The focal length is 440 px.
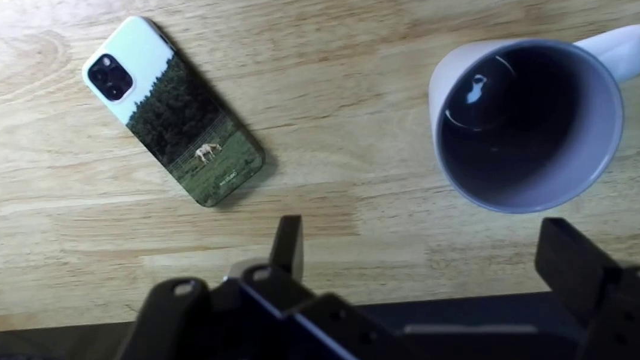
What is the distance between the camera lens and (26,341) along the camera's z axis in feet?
4.76

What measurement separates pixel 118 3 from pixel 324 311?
33.0cm

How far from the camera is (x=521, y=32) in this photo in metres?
0.30

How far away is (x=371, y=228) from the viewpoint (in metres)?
0.37

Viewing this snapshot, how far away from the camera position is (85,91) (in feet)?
1.20

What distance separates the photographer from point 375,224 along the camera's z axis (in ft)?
1.21

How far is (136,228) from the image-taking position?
40.6 centimetres

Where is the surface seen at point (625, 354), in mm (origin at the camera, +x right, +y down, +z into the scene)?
(56, 32, 78)

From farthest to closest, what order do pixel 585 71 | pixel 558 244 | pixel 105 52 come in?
1. pixel 105 52
2. pixel 585 71
3. pixel 558 244

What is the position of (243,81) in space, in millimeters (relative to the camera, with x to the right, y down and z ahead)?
(-59, -76, 343)

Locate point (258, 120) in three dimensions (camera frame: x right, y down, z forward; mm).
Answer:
(-49, -48, 352)

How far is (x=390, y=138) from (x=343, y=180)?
0.05 meters

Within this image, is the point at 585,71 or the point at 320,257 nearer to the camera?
the point at 585,71

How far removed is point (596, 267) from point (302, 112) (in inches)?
9.97

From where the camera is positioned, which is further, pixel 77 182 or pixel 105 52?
pixel 77 182

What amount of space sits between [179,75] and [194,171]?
7.6 cm

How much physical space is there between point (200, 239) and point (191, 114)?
0.382 ft

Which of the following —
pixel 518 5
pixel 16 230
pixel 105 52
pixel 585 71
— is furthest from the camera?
pixel 16 230

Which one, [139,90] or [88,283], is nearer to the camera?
[139,90]

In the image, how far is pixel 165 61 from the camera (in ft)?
1.11

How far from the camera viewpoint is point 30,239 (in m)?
0.43

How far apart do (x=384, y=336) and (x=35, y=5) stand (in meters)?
0.39

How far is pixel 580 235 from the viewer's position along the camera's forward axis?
0.446ft
